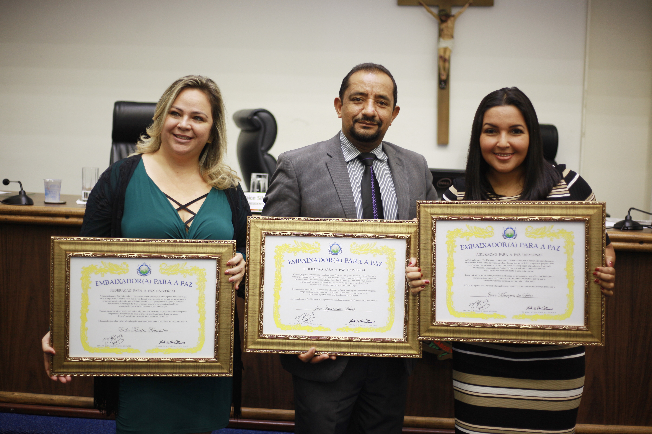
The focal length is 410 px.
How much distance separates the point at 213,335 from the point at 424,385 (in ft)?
3.77

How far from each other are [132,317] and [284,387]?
3.24 feet

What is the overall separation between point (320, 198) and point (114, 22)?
160 inches

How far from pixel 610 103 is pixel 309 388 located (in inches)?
173

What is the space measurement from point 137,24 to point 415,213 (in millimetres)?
4080

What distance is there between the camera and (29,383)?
6.27 ft

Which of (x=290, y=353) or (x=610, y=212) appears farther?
(x=610, y=212)

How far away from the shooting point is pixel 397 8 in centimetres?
407

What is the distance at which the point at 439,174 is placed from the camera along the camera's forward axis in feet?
7.35

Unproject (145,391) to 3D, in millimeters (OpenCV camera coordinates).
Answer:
(-535, 517, 1211)

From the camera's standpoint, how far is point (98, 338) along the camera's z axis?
44.3 inches

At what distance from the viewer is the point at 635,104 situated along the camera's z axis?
13.4 ft

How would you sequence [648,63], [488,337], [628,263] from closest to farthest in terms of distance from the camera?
[488,337]
[628,263]
[648,63]

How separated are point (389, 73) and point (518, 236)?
648 millimetres

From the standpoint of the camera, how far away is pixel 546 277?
1.12m

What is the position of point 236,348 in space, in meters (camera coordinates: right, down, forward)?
(-0.28, 0.42, 1.30)

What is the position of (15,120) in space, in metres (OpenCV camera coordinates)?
(-3.26, -1.02, 4.30)

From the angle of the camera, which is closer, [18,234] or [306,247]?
[306,247]

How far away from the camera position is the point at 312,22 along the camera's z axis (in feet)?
13.5

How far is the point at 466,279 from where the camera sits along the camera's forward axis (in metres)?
1.13

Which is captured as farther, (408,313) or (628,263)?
(628,263)

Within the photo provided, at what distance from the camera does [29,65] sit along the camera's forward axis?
4.23 m

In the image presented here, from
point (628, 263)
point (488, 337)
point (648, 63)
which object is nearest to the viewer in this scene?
point (488, 337)
